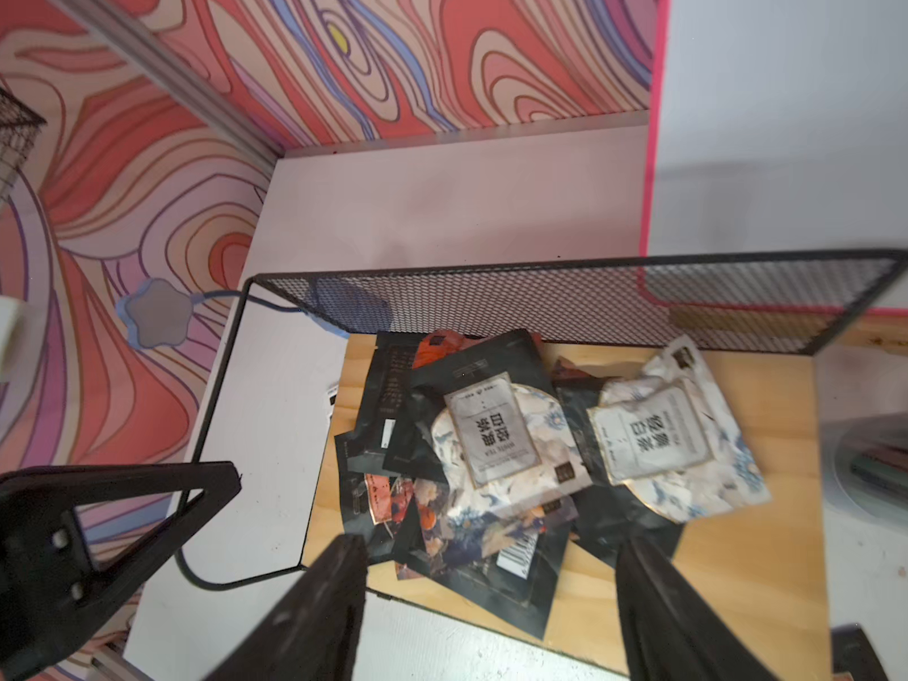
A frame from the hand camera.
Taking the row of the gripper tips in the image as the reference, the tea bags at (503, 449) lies above it.
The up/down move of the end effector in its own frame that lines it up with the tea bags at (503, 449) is 1.9 inches down.
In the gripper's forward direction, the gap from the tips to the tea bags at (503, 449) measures 3.7 inches.
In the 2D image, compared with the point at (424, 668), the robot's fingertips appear higher.
